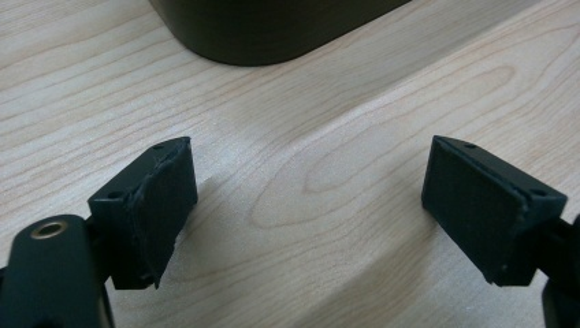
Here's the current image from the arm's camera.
Input: what is distance of the spot at pixel column 374, row 15 to the camera
Report lengths in cm. A rough figure will do. Digits only.
Output: 13
Input: Which of the spot at pixel column 387, row 34 or the spot at pixel column 260, row 196 is the shorter distance from the camera?
Output: spot at pixel column 260, row 196
Input: What distance is there between the spot at pixel column 192, row 228 and the spot at pixel column 374, row 15? Report lengths in cm. A rough figure will do. Digits only.
Output: 12
Input: Depth order question: does the spot at pixel column 463, row 92 come after the spot at pixel column 192, row 228 going away from the camera?
Output: Yes
